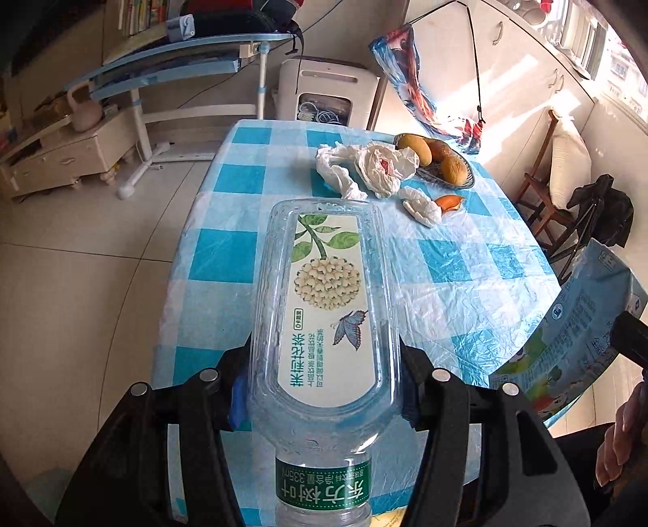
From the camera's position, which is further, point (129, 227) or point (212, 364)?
point (129, 227)

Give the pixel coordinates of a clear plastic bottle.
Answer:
(324, 308)

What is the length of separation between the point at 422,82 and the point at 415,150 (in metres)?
0.623

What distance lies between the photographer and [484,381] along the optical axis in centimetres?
16.7

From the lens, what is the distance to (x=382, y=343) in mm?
81

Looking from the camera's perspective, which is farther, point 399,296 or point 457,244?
point 457,244

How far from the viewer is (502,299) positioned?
0.734 ft

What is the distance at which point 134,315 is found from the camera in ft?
1.811

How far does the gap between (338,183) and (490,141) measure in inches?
42.49

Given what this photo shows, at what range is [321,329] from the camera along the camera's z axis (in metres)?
0.081

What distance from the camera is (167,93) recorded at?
0.826m

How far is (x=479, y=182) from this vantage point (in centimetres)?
37.2

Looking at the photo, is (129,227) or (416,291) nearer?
(416,291)

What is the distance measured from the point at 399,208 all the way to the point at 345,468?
27.0 cm

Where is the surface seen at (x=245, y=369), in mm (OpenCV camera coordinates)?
(-28, 38, 82)

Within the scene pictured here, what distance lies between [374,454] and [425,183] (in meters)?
0.335

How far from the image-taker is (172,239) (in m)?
0.728

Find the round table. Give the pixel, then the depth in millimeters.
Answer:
(466, 284), 229 millimeters

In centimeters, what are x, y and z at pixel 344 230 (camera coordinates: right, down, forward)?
(0.9, -1.4, 10.3)
